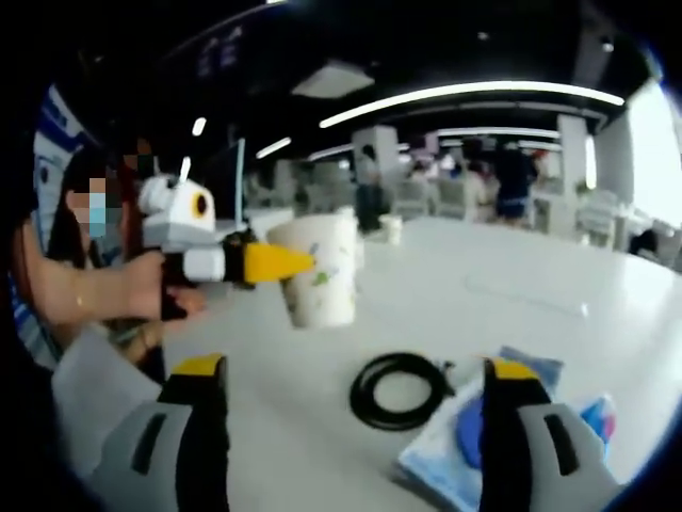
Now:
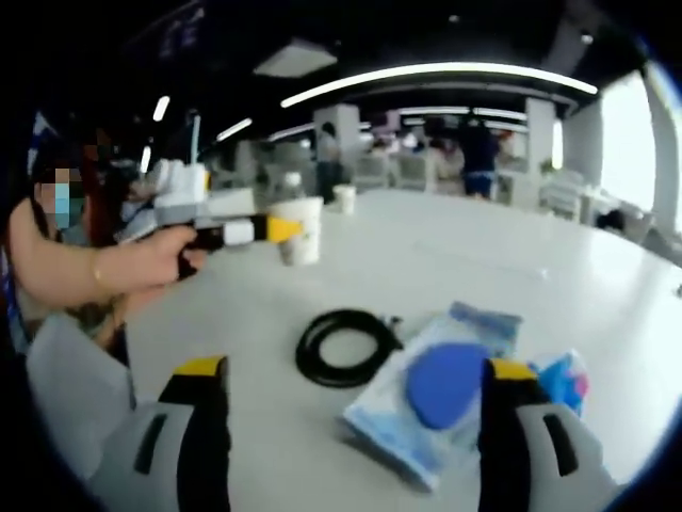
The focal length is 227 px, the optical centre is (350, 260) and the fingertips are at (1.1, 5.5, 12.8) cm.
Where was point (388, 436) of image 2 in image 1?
[438, 478]
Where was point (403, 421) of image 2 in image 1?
[452, 465]
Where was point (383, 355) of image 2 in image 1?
[436, 400]
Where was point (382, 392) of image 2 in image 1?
[434, 436]
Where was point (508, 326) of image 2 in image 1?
[552, 371]
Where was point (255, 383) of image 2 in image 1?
[308, 423]
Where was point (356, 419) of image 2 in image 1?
[410, 463]
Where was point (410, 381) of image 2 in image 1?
[461, 426]
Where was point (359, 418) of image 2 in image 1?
[413, 462]
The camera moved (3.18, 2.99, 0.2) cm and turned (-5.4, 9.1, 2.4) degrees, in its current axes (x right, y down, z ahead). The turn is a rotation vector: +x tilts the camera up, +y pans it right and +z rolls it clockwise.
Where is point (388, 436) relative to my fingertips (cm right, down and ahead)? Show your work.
In image 1: (438, 478)
Lens distortion: too large to triangulate
Estimated depth ≈ 13.5 cm
Right of the camera ≈ 2.9 cm
Down from the camera ≈ 13.6 cm
From the fingertips = (right, down, depth) − fingertips = (2.9, 13.6, 13.5) − (1.1, 5.5, 12.8) = (1.8, 8.1, 0.7) cm
Would the fingertips close on that exact spot? no
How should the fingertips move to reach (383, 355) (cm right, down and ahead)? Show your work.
In image 1: (436, 400)
Lens distortion: too large to triangulate
Estimated depth ≈ 22.3 cm
Right of the camera ≈ 3.4 cm
Down from the camera ≈ 10.1 cm
From the fingertips = (right, down, depth) − fingertips = (3.4, 10.1, 22.3) − (1.1, 5.5, 12.8) = (2.3, 4.6, 9.5) cm
Would the fingertips close on that exact spot? no
